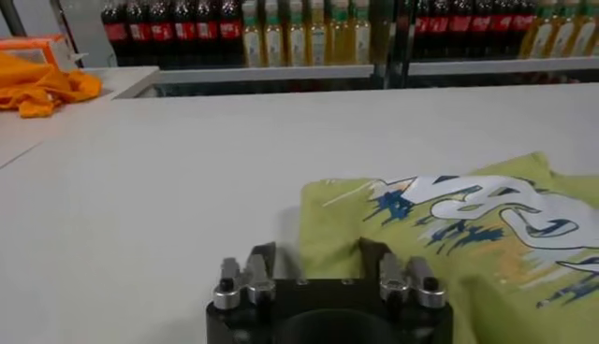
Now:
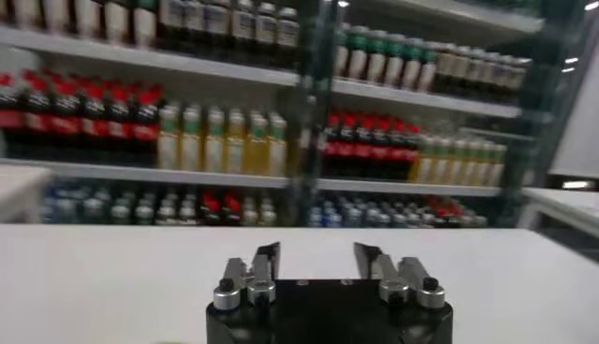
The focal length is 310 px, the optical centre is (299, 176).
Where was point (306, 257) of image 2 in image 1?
[415, 109]
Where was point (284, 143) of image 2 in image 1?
[368, 25]
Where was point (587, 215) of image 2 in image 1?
out of view
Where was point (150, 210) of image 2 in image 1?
hidden
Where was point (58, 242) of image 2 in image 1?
[186, 107]
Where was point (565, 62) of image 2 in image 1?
out of view
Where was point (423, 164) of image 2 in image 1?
[541, 33]
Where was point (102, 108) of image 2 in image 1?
[188, 10]
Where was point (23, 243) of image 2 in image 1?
[161, 109]
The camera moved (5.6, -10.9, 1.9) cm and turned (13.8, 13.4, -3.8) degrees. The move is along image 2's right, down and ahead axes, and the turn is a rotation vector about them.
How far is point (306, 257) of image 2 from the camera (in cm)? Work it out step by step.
In image 1: (415, 109)
Lens distortion: small
Without the rotation = (415, 109) rotated by (-13.8, -13.4, 3.8) degrees = (337, 191)
Disparity in y = 191 - 257 = -66 px
Pixels from centre = 191 - 176 = 15 px
Depth = (focal length · move down - pixels from centre · move ahead) / disparity = (310 · (-10.9) - 15 · 1.9) / (-66) = (-3379 - 28.5) / (-66) = -3407.5 / (-66) = 51.6 cm
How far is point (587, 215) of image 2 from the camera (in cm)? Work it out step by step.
In image 1: out of view, so can't triangulate
Estimated depth ≈ 102.5 cm
